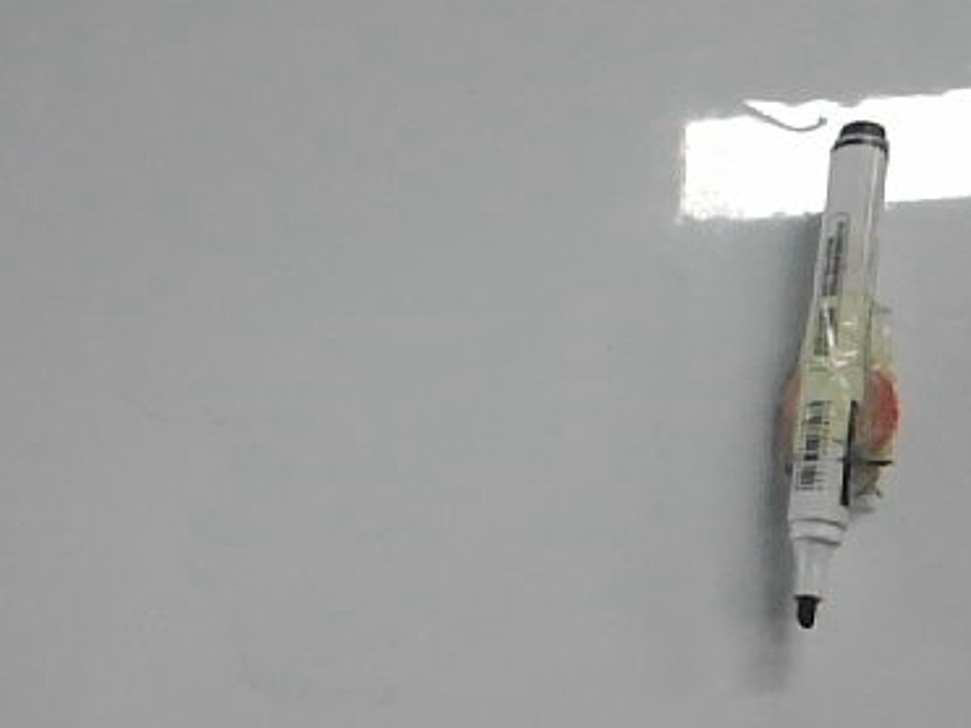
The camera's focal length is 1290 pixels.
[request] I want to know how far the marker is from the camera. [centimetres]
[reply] Roughly 33.6 cm
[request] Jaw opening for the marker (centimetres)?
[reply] Roughly 1.6 cm
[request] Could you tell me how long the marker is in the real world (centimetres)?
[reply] Roughly 13.8 cm
